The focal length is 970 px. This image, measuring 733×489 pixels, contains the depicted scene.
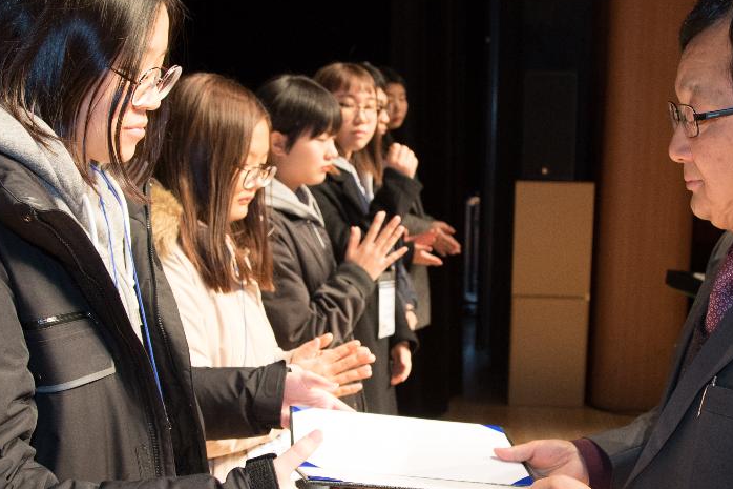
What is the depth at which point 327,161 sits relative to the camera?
2.94 m

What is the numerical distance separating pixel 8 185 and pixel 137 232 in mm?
357

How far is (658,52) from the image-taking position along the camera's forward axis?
217 inches

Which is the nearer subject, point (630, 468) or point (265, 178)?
point (630, 468)

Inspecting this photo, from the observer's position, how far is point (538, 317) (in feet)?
19.1

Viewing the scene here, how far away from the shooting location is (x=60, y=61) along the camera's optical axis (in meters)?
1.22

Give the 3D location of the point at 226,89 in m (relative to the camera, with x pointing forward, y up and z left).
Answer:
(2.20, 0.34, 0.31)

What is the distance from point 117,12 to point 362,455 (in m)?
0.64

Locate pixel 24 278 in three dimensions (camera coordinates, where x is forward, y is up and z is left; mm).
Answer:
(1109, -39, 385)

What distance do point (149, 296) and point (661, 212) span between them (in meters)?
4.70

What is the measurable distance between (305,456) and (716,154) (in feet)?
2.07

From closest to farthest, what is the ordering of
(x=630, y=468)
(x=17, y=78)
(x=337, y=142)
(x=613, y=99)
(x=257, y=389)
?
(x=17, y=78)
(x=630, y=468)
(x=257, y=389)
(x=337, y=142)
(x=613, y=99)

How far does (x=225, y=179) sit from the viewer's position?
215cm

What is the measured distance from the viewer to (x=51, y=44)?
1215 mm

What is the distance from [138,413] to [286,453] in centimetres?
20

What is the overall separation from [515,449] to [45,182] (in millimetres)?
729

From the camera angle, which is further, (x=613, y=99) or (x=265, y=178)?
(x=613, y=99)

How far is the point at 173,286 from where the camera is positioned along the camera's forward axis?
6.46 ft

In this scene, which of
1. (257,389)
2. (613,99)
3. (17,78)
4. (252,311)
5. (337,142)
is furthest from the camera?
(613,99)

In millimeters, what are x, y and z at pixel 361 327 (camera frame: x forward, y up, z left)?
(3158, -272, 15)

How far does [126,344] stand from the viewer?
47.0 inches

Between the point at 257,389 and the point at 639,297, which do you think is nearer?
the point at 257,389

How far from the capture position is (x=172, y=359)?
1339mm
